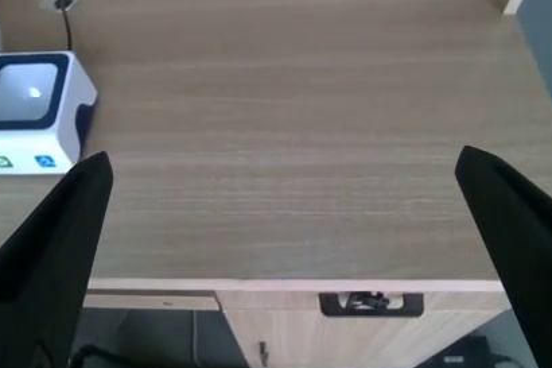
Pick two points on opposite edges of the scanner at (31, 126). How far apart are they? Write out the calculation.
Actual span ≈ 12.6 cm
Endpoints: (31, 51), (31, 174)
Span in the image = 174 - 51 = 123 px
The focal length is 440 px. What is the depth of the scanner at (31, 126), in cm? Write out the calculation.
Depth = focal length * actual span / span in the image = 440 * 12.6 / 123 = 45.1 cm
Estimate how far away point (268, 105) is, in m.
0.477
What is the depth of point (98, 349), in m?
1.014
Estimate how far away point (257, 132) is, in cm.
45.9
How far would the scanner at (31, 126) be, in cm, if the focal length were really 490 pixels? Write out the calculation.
Depth = focal length * actual span / span in the image = 490 * 12.6 / 123 = 50.2 cm
